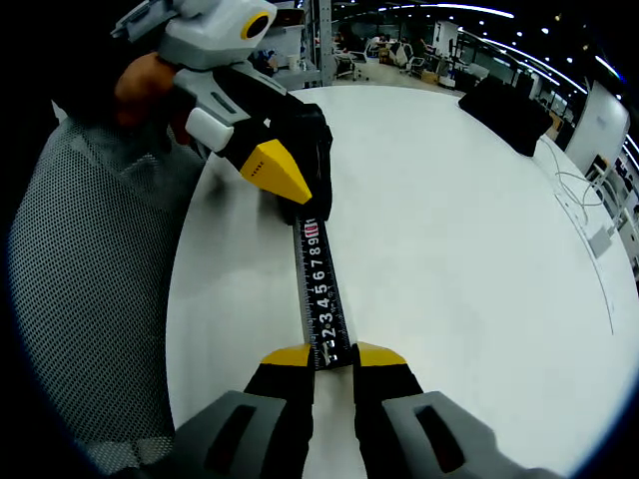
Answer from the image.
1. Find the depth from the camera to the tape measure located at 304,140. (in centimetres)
Depth: 13.8 cm.
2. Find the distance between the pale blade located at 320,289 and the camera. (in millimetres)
About 133 mm from the camera.
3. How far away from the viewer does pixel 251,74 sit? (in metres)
Roughly 0.140 m from the viewpoint.
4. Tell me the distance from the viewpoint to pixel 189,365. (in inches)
Its depth is about 4.5 in.
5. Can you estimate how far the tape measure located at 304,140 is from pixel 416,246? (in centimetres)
Around 12.1 cm.
